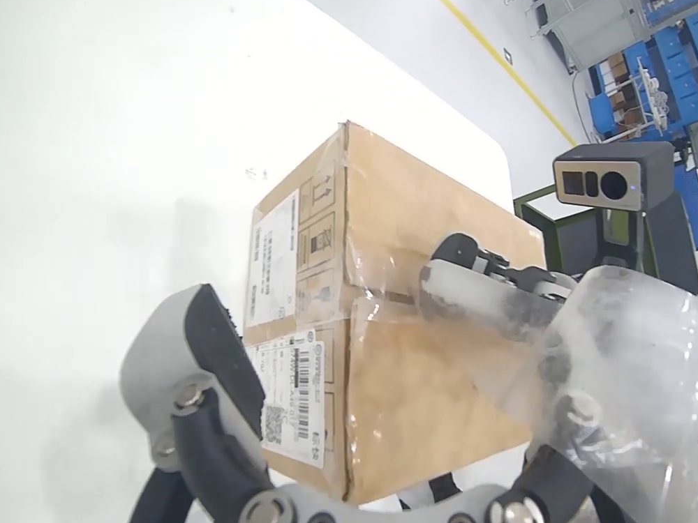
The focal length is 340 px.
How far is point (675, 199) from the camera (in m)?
1.306
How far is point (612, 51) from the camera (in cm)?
395.1
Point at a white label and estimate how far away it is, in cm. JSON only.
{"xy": [275, 236], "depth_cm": 28.4}
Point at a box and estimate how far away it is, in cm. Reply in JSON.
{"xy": [368, 413], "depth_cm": 19.7}
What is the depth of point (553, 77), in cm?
366.0
